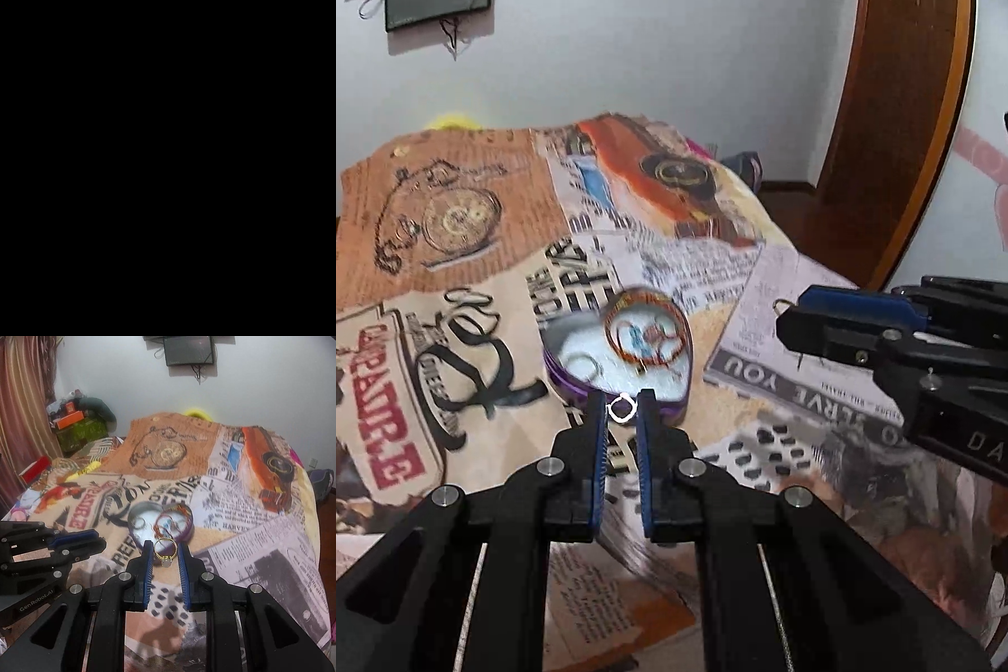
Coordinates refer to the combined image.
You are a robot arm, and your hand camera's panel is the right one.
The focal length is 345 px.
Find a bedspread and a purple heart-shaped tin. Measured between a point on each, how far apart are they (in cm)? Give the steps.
Bedspread: at (444, 346), depth ~ 25.4 cm
Purple heart-shaped tin: at (562, 386), depth ~ 20.9 cm
Difference across the image ~ 11.0 cm
Depth difference = 25.4 - 20.9 = 4.5 cm
Straight-line distance = sqrt(difference across the image**2 + depth difference**2) = sqrt(11.0**2 + 4.5**2) = 11.9 cm
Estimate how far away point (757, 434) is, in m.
0.202
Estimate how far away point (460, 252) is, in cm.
43.9
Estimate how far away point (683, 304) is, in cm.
28.8
